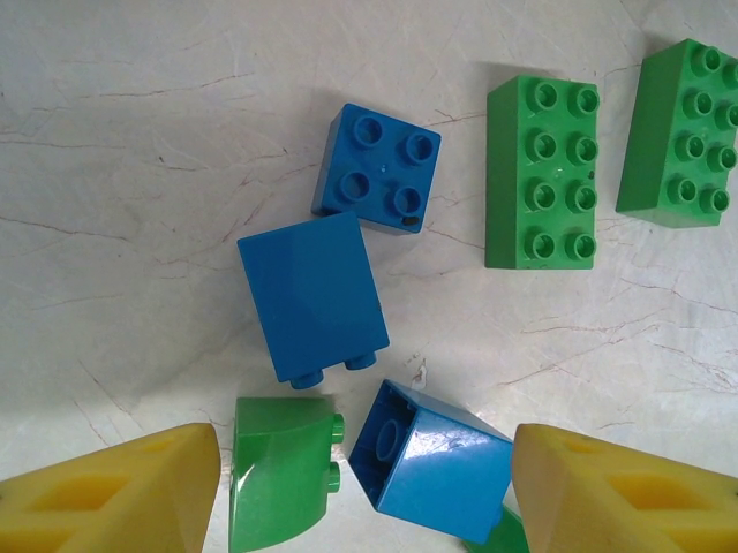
<question>Taking the top-left corner as the origin, which would have the maximum y pixel coordinate, the blue lego at (308,273) or the green brick at (542,120)?</question>
<answer>the blue lego</answer>
<question>Does moving the green brick at (542,120) a short way to the left in the image take it farther from the blue lego at (308,273)?</question>
<answer>no</answer>
<question>If the blue brick at (429,463) were nudged slightly leftward in the image, would it get farther sideways from the blue lego at (308,273)?</question>
<answer>no</answer>
<question>In 'from the camera, the blue brick at (429,463) is on the ___ of the green brick at (542,120)', which option is correct, left or right?</question>
<answer>left</answer>
